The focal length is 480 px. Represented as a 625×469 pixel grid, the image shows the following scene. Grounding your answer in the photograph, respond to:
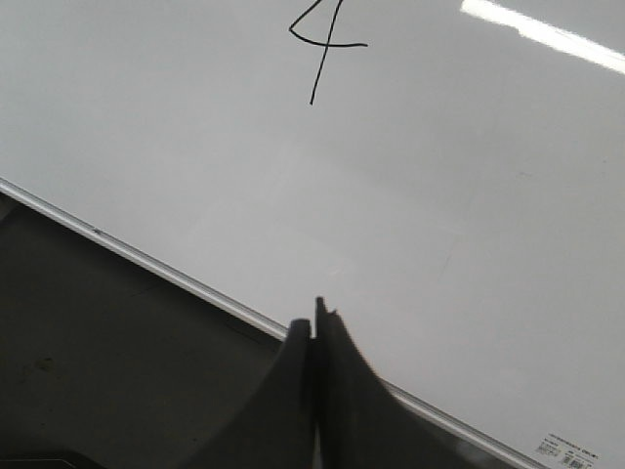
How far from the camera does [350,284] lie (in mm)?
463

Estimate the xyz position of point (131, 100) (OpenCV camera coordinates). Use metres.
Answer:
(-0.173, -0.120, 0.470)

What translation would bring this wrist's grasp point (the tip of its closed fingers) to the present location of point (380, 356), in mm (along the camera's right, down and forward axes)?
(68, 100, 364)

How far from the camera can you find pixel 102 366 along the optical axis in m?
1.158

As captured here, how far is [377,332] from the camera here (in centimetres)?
47.2

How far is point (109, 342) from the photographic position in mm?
1189

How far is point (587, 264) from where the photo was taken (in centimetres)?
38.1

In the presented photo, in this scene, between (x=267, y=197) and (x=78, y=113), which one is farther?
(x=78, y=113)

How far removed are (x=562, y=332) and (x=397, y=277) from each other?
142mm

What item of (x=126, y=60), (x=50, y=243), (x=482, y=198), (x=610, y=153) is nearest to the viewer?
(x=610, y=153)

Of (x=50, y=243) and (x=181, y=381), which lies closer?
(x=181, y=381)

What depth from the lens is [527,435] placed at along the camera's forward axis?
1.496ft

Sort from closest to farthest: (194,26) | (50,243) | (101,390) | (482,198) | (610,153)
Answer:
(610,153)
(482,198)
(194,26)
(101,390)
(50,243)

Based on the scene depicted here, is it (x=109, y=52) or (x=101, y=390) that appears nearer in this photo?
(x=109, y=52)

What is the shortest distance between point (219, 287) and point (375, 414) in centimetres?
45.9

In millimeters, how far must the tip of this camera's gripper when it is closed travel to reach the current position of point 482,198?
312

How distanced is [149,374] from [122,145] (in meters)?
0.824

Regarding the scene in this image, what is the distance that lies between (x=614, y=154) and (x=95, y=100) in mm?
459

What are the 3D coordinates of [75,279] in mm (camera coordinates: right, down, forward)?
(-608, 147, 1260)

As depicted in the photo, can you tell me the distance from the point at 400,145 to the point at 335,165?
0.198ft

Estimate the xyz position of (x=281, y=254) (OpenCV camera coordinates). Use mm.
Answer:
(-28, 31, 477)

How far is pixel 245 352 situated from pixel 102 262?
457mm

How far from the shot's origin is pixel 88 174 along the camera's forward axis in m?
0.521

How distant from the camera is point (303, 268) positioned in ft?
1.555

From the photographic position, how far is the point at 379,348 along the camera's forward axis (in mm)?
478

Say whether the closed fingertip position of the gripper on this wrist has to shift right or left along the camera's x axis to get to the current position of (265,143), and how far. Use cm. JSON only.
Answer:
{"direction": "left", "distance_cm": 4.4}

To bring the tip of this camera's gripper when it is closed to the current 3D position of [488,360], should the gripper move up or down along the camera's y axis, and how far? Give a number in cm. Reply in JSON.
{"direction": "down", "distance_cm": 9.2}
